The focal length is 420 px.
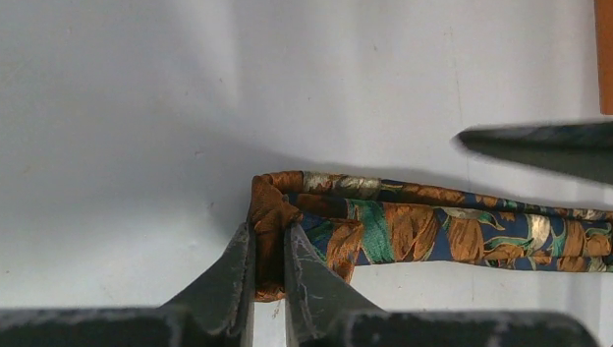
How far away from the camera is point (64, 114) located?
0.393 ft

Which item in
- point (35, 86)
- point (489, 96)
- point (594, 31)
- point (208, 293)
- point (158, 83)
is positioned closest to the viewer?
point (208, 293)

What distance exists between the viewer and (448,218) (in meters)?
0.229

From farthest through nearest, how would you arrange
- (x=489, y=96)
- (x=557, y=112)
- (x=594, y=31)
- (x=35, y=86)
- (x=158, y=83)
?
(x=594, y=31) > (x=557, y=112) > (x=489, y=96) > (x=158, y=83) > (x=35, y=86)

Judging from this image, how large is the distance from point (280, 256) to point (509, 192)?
0.248 meters

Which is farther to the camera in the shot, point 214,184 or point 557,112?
point 557,112

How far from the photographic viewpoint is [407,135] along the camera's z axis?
226mm

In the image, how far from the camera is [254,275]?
9.3 cm

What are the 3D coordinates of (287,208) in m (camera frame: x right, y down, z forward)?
(-0.007, 0.012, 0.148)

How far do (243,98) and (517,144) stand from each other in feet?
0.308

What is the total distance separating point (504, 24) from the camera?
28.2cm

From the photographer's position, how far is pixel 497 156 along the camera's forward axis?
5.47 inches

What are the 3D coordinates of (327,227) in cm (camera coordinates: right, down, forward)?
(0.8, 2.2, 17.2)

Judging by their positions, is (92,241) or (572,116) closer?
(92,241)

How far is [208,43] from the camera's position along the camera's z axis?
0.486ft

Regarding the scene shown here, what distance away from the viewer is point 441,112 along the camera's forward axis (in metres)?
0.244

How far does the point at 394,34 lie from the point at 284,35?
0.226 feet

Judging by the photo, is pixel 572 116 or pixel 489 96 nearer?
pixel 489 96

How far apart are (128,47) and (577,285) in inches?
17.85

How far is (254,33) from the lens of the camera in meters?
0.160

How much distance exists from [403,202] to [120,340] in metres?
0.198

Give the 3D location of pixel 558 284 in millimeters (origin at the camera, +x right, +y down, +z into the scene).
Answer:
(223, 99, 386)

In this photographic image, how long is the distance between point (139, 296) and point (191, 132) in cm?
5.9
